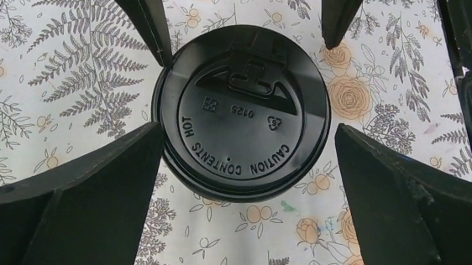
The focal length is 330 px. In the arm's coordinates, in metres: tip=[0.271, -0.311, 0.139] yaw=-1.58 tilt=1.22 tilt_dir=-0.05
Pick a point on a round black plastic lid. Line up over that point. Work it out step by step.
Round black plastic lid: at (240, 103)
Where the gripper would land: (248, 132)
Offset right in the picture ≈ -0.004 m
Offset up in the picture ≈ 0.014 m
Picture right, in the arm's axes = (cos(yaw), sin(yaw)) = (cos(-1.58), sin(-1.58)) = (-0.009, -1.000)
Picture up, in the arm's axes = (-sin(yaw), cos(yaw)) = (1.000, -0.009)
Move = offset right × picture right + offset up × picture up = -0.004 × (-0.009, -1.000) + 0.014 × (1.000, -0.009) = (0.014, 0.004) m
New position = tip + move = (0.271, -0.311) + (0.014, 0.004) = (0.285, -0.307) m
Distance to move = √(0.014² + 0.004²) = 0.015 m
Lined up before moving (within 0.02 m)? 0.015 < 0.02, so yes
